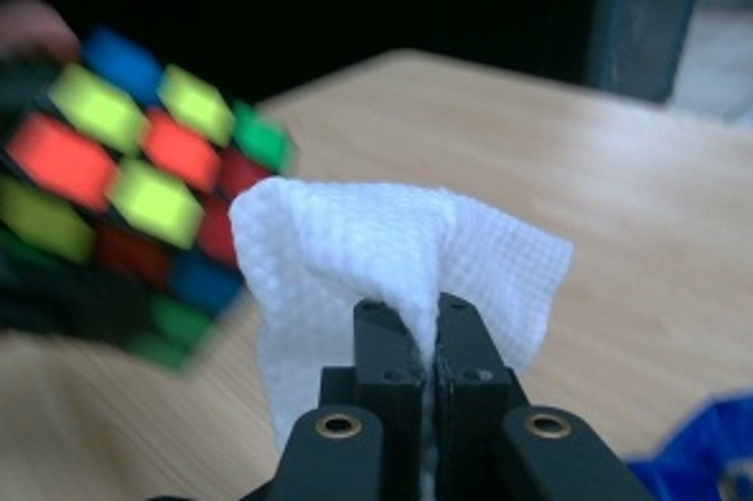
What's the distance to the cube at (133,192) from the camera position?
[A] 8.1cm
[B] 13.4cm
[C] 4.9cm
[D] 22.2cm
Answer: [B]
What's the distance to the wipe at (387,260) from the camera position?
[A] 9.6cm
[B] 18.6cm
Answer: [A]
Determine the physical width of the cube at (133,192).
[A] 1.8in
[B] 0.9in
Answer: [B]
